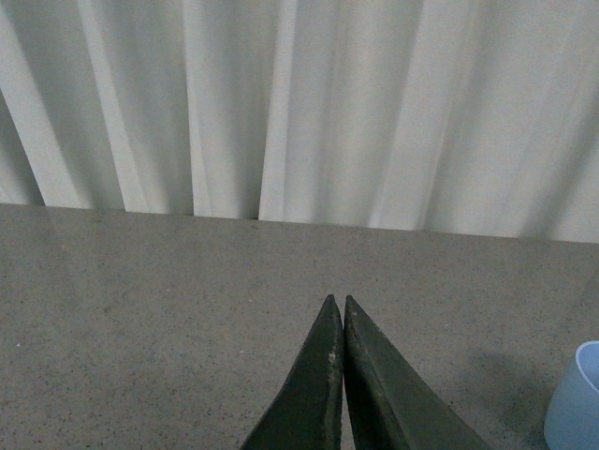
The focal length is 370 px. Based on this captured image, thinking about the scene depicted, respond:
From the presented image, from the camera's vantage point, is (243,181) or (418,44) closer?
(418,44)

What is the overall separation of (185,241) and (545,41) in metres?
0.59

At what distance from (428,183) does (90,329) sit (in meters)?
0.54

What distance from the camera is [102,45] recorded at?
1.701 ft

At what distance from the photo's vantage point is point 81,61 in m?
0.57

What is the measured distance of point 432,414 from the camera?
0.06 metres

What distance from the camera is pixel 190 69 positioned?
531 millimetres

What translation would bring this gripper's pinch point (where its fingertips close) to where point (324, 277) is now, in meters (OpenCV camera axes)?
(0.028, 0.049, 0.451)

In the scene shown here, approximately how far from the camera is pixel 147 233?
644mm

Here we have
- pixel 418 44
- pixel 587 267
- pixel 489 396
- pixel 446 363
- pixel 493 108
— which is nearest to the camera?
pixel 489 396

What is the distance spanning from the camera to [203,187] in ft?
2.15

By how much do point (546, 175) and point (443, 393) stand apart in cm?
41.7

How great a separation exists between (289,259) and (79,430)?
0.34 metres

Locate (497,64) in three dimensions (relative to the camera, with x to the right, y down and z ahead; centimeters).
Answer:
(27.4, -23.0, 51.2)

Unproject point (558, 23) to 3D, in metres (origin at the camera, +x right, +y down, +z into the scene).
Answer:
(0.330, -0.263, 0.472)

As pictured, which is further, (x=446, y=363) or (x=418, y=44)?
(x=418, y=44)

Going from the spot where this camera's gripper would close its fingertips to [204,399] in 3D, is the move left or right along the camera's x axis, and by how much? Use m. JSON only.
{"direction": "left", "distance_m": 0.104}

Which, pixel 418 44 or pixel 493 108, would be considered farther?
pixel 493 108

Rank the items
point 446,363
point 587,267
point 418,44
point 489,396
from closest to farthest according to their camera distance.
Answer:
1. point 489,396
2. point 446,363
3. point 418,44
4. point 587,267

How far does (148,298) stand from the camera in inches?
19.77

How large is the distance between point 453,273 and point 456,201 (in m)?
0.14

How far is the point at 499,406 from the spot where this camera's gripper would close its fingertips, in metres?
0.37

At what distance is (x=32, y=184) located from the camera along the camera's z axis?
2.342ft

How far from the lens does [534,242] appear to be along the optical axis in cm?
65.4

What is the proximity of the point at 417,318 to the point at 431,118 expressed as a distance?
295mm

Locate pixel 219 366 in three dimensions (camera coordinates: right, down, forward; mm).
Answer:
(-88, 149, 411)

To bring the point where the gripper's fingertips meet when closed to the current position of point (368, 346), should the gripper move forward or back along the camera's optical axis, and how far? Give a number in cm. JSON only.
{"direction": "back", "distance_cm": 2.4}
